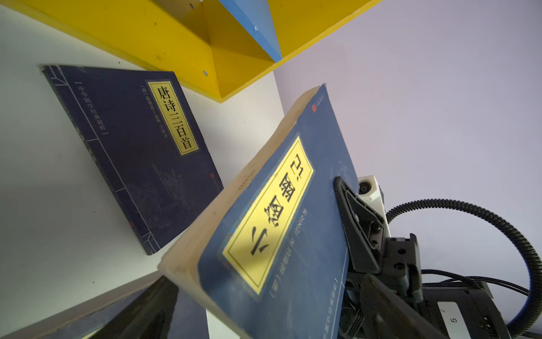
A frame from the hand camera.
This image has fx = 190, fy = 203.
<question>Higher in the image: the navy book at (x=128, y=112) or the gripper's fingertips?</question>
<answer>the navy book at (x=128, y=112)</answer>
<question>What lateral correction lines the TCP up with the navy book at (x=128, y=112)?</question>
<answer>left: 160 millimeters</answer>
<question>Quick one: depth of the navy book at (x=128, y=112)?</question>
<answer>about 216 millimeters</answer>
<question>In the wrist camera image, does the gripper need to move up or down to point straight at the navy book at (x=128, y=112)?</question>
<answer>up</answer>
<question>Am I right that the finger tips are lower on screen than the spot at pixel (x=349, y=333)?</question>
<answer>no</answer>
